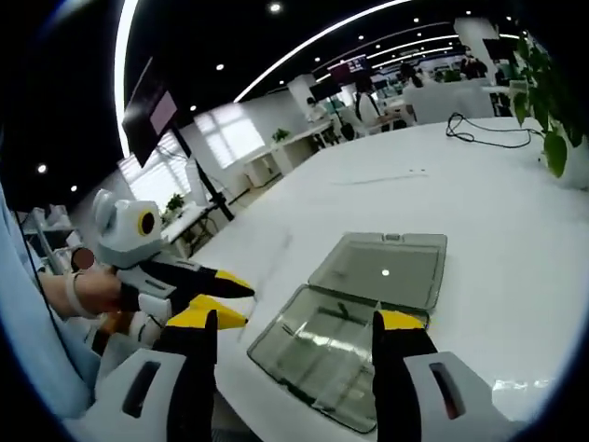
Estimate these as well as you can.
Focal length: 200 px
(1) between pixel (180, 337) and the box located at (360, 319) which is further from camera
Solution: the box located at (360, 319)
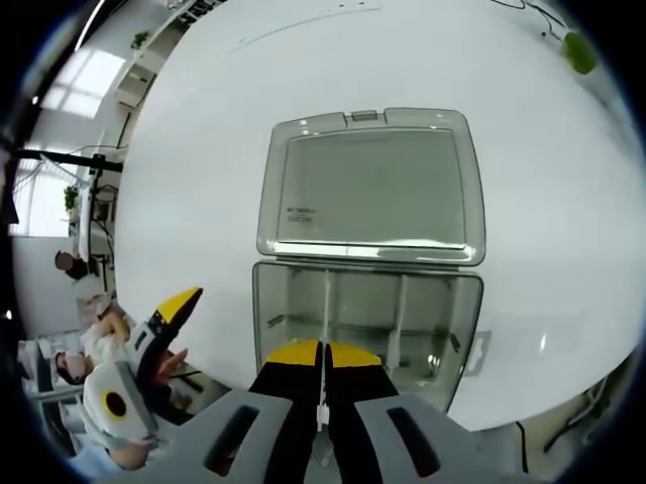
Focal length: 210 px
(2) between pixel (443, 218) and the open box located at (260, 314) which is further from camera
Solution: the open box located at (260, 314)
